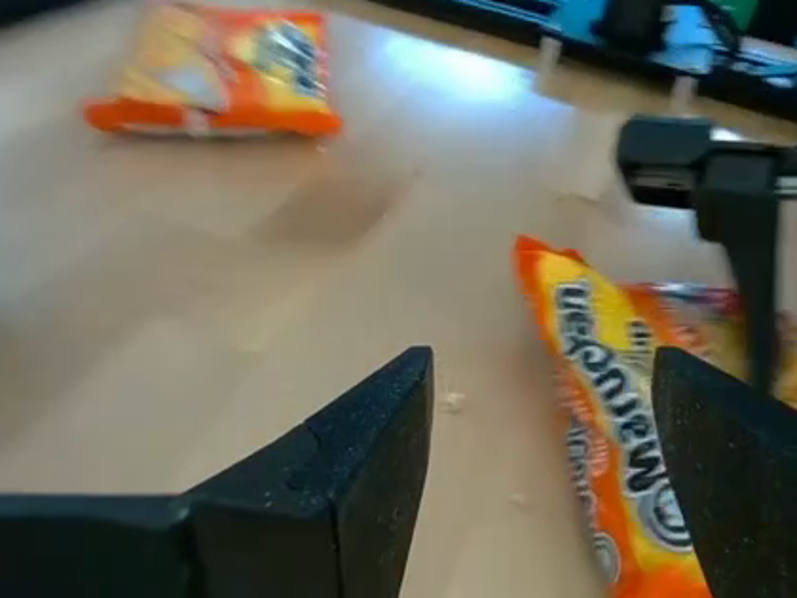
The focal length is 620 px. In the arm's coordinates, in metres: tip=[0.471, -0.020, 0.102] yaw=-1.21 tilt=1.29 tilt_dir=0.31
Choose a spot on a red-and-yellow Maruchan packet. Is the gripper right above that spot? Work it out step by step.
Red-and-yellow Maruchan packet: at (226, 76)
Going straight down, the gripper lands: below the image
Offset right in the image ≈ -0.142 m
Offset up in the image ≈ 0.248 m
Image right, in the arm's axes = (cos(yaw), sin(yaw)) = (cos(-1.21), sin(-1.21)) = (0.353, -0.936)
Image up, in the arm's axes = (-sin(yaw), cos(yaw)) = (0.936, 0.353)
Move = offset right × image right + offset up × image up = -0.142 × (0.353, -0.936) + 0.248 × (0.936, 0.353) = (0.182, 0.220) m
New position = tip + move = (0.471, -0.020) + (0.182, 0.220) = (0.653, 0.200) m
Distance to move = √(0.182² + 0.220²) = 0.286 m
Lined up (within 0.02 m)? 0.286 ≥ 0.02, so no
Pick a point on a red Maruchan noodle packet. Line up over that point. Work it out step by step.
Red Maruchan noodle packet: at (606, 323)
Going straight down, the gripper lands: below the image
Offset right in the image ≈ 0.046 m
Offset up in the image ≈ 0.092 m
Image right, in the arm's axes = (cos(yaw), sin(yaw)) = (cos(-1.21), sin(-1.21)) = (0.353, -0.936)
Image up, in the arm's axes = (-sin(yaw), cos(yaw)) = (0.936, 0.353)
Move = offset right × image right + offset up × image up = 0.046 × (0.353, -0.936) + 0.092 × (0.936, 0.353) = (0.102, -0.011) m
New position = tip + move = (0.471, -0.020) + (0.102, -0.011) = (0.573, -0.031) m
Distance to move = √(0.102² + (-0.011)²) = 0.103 m
Lined up before moving (within 0.02 m)? 0.103 ≥ 0.02, so no
